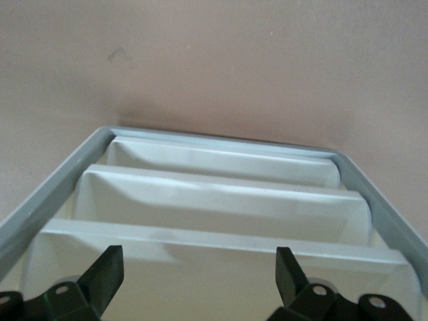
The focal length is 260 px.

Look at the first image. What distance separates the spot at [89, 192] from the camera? ~220mm.
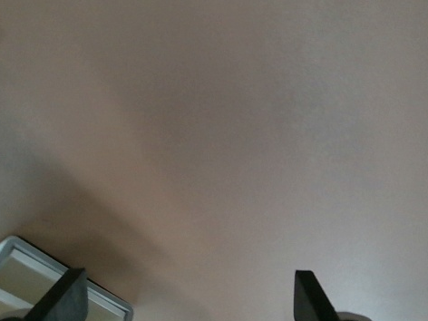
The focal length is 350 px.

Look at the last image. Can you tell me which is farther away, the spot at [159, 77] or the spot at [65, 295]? The spot at [159, 77].
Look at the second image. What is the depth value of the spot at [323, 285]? ~572mm.
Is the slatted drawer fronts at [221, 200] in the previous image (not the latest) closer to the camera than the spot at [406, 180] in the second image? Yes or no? Yes.
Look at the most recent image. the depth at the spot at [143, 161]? ~433mm.
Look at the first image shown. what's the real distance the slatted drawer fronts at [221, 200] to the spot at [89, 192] ~115mm.
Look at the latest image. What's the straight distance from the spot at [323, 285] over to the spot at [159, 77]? ~428mm.
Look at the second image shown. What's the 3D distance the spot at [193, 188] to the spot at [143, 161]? ~74mm.
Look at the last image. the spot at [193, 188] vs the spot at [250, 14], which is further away The spot at [193, 188].
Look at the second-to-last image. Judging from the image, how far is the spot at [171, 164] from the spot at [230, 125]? ~80mm.
